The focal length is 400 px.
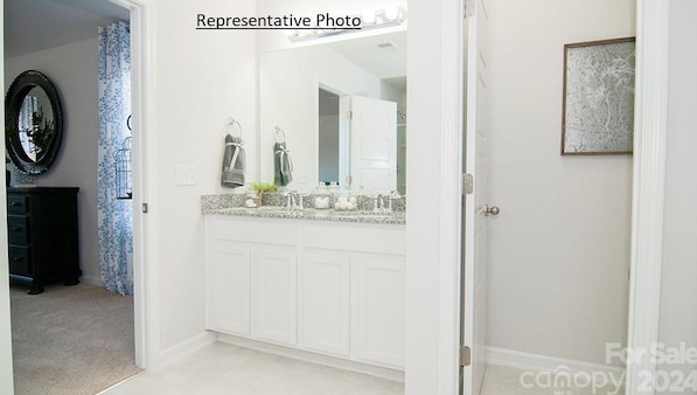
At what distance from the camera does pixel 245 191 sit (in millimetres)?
3091

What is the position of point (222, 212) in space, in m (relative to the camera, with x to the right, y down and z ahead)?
(-0.83, 0.10, 2.64)

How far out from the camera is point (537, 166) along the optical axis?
2318 millimetres

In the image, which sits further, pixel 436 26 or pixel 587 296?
pixel 587 296

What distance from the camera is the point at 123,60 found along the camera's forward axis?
3.81 m

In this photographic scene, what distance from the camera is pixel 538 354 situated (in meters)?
2.34

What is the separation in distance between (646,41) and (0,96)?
7.46ft

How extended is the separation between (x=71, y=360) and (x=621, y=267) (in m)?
3.25

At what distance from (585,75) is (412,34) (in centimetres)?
136

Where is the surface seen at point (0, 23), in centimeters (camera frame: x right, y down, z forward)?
(-139, -69, 160)

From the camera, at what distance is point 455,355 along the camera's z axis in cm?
142

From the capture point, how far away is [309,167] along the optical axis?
303 centimetres

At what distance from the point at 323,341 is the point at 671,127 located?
75.3 inches

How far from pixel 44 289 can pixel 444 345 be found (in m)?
4.27

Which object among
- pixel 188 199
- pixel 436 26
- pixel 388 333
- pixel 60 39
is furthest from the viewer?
pixel 60 39

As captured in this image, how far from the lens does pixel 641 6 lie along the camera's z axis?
1.13 meters

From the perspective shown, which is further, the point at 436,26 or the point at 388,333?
the point at 388,333

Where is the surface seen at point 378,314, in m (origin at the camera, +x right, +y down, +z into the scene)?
(0.17, 0.64, 2.17)

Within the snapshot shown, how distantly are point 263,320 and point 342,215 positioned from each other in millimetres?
850

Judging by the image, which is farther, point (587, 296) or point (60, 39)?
point (60, 39)

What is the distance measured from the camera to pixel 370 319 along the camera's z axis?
219 centimetres

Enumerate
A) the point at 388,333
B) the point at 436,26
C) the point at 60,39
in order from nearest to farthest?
the point at 436,26 < the point at 388,333 < the point at 60,39

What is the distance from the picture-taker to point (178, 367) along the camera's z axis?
2.36m
